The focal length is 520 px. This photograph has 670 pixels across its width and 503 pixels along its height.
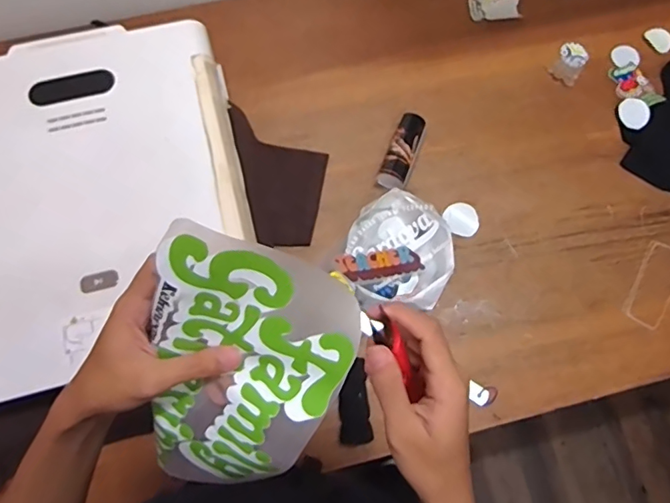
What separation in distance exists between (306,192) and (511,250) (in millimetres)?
369

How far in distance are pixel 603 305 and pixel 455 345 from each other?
26.2 centimetres

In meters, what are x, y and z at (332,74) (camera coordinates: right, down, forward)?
(-0.005, -0.338, 0.989)

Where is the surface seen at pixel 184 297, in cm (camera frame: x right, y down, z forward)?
(-9.9, 3.0, 34.2)

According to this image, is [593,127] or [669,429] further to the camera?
[669,429]

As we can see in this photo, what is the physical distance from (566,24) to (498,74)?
190mm

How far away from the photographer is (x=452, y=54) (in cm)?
100.5

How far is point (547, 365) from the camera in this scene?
0.821 metres

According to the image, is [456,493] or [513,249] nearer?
[456,493]

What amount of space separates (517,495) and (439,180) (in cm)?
106.3

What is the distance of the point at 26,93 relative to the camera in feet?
2.516

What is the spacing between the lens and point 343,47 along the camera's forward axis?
3.289 feet

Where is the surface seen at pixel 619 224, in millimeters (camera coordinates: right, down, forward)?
(496, -47, 890)

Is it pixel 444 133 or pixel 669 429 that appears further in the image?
pixel 669 429

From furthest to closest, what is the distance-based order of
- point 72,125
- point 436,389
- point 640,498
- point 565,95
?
point 640,498 → point 565,95 → point 72,125 → point 436,389

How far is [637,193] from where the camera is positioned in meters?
0.904

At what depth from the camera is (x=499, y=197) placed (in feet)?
2.944

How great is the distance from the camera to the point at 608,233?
886 millimetres

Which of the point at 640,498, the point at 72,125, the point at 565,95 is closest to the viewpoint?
the point at 72,125

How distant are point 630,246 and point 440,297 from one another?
349 mm

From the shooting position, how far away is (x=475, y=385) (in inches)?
32.17

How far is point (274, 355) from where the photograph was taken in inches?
14.16

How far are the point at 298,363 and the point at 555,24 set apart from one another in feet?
3.202
